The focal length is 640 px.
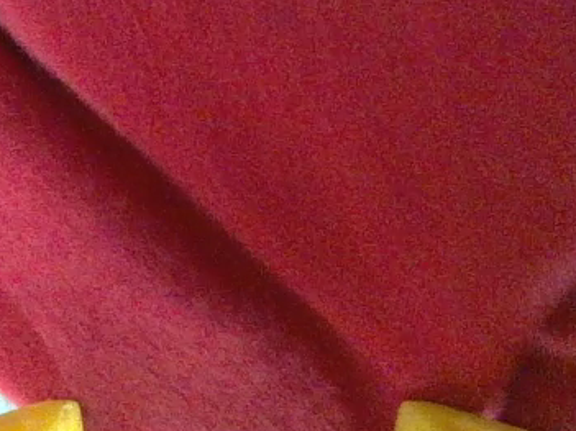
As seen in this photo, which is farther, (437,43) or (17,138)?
(17,138)

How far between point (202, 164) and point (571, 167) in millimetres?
46

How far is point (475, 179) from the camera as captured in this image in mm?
75

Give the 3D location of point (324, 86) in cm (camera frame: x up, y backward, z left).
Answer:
(1.5, -7.6, -0.4)

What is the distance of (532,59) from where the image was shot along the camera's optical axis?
6.6 cm

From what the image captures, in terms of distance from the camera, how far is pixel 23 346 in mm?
113

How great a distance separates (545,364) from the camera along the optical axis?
0.08 metres

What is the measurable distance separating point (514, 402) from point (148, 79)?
0.07 metres

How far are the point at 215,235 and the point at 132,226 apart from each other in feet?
0.04

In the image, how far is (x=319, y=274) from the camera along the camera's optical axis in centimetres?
9.1

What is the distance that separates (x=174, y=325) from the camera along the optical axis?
10.0 centimetres

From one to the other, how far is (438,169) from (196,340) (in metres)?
0.05

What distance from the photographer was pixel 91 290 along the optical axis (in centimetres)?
10.2

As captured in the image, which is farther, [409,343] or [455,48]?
[409,343]

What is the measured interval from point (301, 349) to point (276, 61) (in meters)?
0.04

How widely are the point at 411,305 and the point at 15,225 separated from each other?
63mm

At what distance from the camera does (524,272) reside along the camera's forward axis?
0.08 meters

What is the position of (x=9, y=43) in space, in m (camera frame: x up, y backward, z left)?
(0.026, -0.091, 0.041)

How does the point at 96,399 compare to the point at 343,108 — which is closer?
the point at 343,108

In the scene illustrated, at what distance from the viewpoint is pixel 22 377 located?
11.6cm

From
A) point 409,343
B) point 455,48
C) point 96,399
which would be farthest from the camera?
point 96,399

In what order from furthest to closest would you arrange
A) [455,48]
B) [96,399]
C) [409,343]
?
[96,399] > [409,343] > [455,48]

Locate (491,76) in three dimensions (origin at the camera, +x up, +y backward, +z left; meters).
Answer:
(0.015, -0.068, -0.021)
